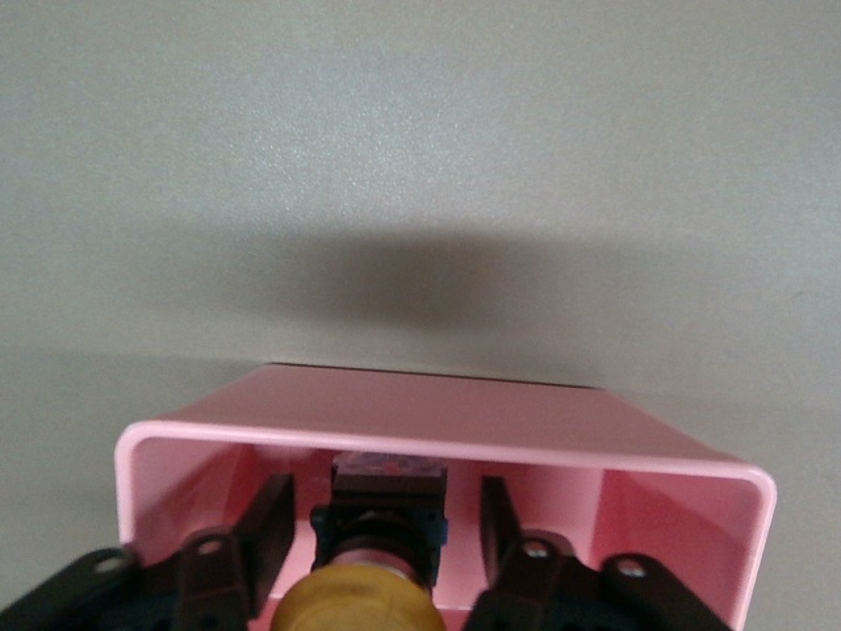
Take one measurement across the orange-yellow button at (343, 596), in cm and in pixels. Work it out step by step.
True size ≈ 3.0 cm
Opposite edges: (284, 596), (431, 596)
Apparent size = 431 − 284 = 147 px
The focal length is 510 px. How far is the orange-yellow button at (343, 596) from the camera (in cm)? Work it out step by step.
Distance from the camera = focal length × true size ÷ apparent size = 510 × 3.0 ÷ 147 = 10.4 cm
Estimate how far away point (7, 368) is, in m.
0.172
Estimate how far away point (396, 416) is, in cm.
12.8
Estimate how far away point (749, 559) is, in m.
0.113
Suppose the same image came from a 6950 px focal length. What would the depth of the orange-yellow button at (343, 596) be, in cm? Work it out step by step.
Distance from the camera = focal length × true size ÷ apparent size = 6950 × 3.0 ÷ 147 = 141.8 cm
